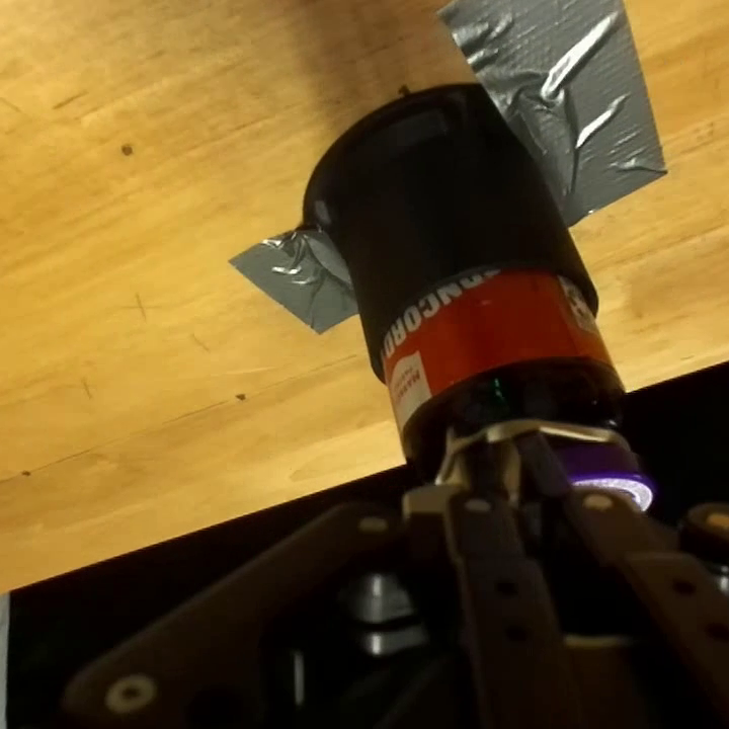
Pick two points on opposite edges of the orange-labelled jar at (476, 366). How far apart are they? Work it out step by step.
Actual size ≈ 6.6 cm
Opposite edges: (389, 389), (599, 335)
Size in pixels = √((599 − 389)² + (389 − 335)²) = 217 px
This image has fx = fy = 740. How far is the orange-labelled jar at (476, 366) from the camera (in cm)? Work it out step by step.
Depth = focal length × actual size / size in pixels = 740 × 6.6 / 217 = 22.5 cm
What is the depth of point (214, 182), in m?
0.26
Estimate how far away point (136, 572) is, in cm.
73.3
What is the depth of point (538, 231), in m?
0.24
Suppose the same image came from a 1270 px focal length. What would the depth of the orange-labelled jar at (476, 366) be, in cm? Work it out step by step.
Depth = focal length × actual size / size in pixels = 1270 × 6.6 / 217 = 38.6 cm
